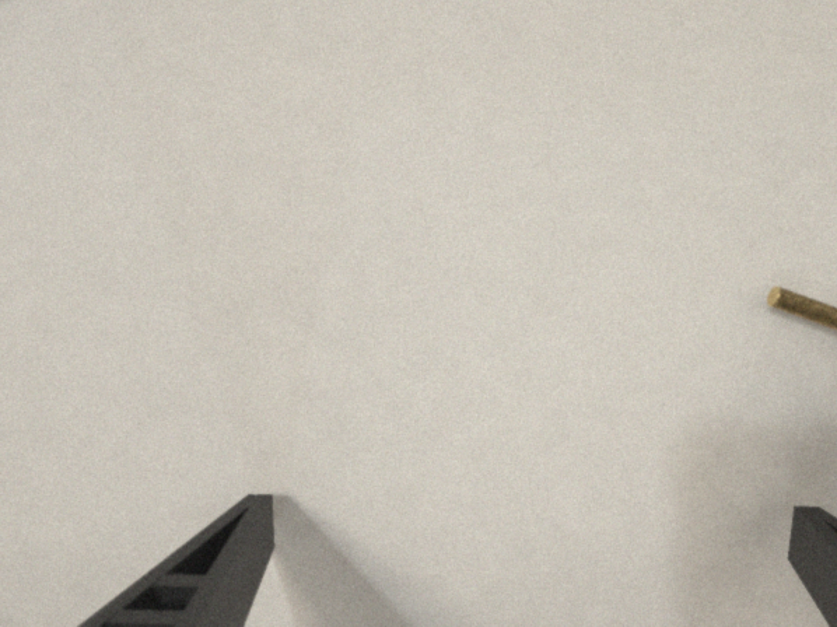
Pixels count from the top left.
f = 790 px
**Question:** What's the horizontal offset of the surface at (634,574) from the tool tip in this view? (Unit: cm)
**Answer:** right: 1.7 cm

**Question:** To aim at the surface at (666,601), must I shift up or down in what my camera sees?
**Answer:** down

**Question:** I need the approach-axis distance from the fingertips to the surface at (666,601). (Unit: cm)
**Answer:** approximately 0.5 cm

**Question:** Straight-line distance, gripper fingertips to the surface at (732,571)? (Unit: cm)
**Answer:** approximately 3.4 cm

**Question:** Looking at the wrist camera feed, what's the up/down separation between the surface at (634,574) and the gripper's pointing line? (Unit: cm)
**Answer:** down: 1.1 cm

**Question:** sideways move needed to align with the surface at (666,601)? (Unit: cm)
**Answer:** right: 2.2 cm

